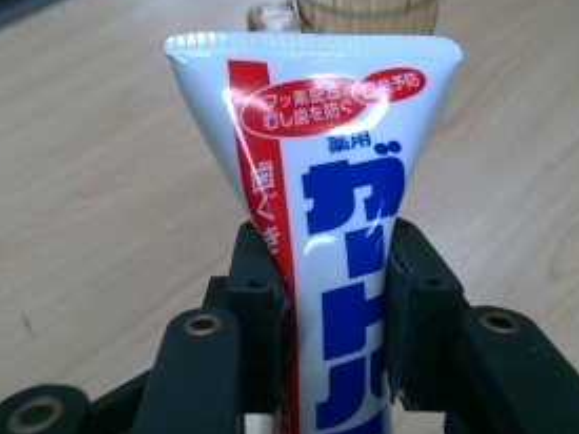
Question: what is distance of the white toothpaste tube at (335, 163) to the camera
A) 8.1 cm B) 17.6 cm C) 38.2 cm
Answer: A

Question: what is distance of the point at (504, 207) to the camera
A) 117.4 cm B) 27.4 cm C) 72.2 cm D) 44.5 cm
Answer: B

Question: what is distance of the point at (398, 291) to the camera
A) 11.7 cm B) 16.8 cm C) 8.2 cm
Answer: C

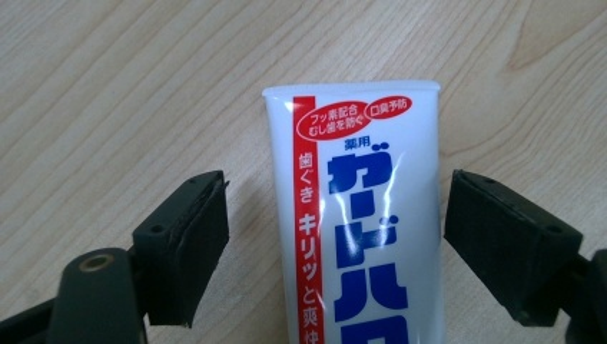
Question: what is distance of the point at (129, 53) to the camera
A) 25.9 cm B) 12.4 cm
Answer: B

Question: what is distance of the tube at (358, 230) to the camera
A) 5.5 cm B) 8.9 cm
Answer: B

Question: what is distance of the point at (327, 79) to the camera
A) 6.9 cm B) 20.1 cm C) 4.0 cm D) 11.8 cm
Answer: D

